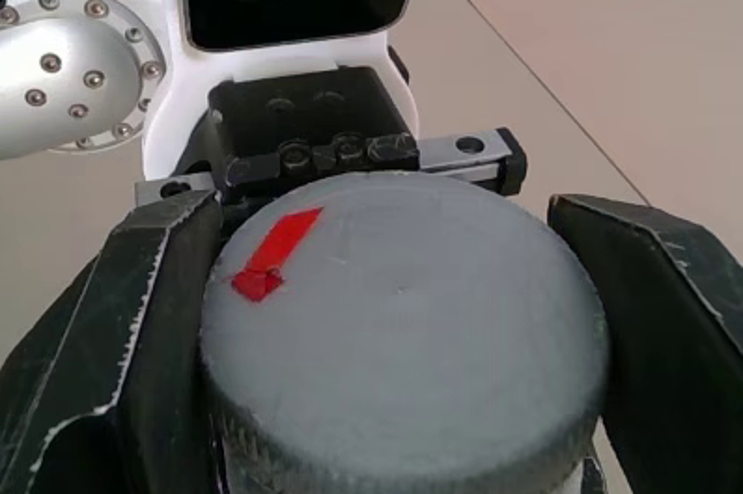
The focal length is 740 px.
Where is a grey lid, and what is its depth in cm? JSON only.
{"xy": [404, 343], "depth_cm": 7.8}
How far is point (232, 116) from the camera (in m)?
0.141
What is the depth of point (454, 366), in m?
0.076
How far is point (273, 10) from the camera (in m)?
0.129
